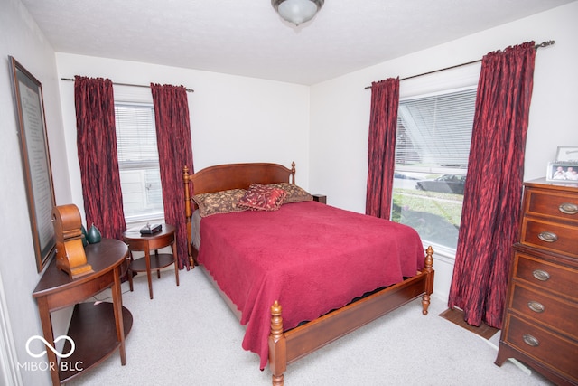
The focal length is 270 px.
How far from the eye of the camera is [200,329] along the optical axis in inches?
92.7

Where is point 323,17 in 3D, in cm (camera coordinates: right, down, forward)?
(28, -140, 214)

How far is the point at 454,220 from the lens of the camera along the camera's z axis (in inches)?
112

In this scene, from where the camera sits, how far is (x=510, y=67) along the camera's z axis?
2.17 meters

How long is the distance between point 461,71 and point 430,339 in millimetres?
2464

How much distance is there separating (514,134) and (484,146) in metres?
0.22

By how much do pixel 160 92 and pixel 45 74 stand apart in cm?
109

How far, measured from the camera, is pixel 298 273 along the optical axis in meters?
1.82

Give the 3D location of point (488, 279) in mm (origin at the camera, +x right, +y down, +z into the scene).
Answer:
(1773, 772, 2375)

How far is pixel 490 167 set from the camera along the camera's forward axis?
2293 mm

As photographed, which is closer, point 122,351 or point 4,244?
point 4,244

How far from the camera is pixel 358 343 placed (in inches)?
86.0

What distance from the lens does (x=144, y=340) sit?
2221 mm

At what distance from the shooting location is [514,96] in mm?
2148

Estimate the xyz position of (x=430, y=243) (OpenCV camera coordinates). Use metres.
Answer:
(1.63, 0.58, 3.08)

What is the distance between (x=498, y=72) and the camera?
7.32 ft

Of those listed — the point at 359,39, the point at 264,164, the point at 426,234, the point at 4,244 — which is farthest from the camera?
the point at 264,164

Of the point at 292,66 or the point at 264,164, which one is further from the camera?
the point at 264,164

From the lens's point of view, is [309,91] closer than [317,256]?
No

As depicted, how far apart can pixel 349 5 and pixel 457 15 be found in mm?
909

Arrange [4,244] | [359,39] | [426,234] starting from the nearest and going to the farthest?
[4,244], [359,39], [426,234]

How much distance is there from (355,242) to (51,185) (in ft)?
8.17

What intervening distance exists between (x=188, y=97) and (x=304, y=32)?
1863mm
